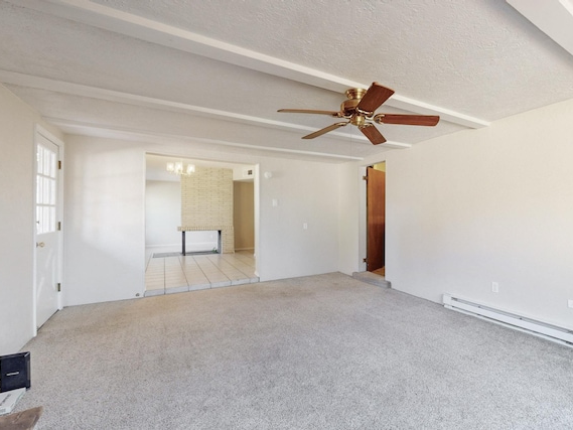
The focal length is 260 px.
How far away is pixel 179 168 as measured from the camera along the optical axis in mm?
6268

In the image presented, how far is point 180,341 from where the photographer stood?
2.67m

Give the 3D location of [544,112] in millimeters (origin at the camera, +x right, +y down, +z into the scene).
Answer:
(2697, -1073, 2645)

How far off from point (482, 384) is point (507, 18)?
2465 millimetres

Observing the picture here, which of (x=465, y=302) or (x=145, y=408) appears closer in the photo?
(x=145, y=408)

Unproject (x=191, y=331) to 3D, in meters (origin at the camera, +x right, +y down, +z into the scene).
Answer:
(-1.04, 1.30, 2.90)

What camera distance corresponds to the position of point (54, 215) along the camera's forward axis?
3.47m

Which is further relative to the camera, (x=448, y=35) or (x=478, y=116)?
(x=478, y=116)

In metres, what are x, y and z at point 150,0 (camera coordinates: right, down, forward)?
(-0.68, -1.08, 1.32)

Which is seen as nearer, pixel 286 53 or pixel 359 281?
pixel 286 53

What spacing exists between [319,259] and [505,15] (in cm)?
468

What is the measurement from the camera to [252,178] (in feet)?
24.4

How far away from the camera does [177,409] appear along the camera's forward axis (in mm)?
1753

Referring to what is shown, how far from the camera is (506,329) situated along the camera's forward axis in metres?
2.85

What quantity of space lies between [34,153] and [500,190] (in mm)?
5164

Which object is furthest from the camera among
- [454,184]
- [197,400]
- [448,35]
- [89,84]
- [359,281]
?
[359,281]

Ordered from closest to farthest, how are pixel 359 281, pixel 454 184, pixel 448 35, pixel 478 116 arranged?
pixel 448 35 → pixel 478 116 → pixel 454 184 → pixel 359 281

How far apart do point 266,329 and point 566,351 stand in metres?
2.91

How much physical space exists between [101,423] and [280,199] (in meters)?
4.00

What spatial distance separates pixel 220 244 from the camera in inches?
309

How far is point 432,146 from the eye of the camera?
149 inches

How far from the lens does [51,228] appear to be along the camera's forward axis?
337 cm

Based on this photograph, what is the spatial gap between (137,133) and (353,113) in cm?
296
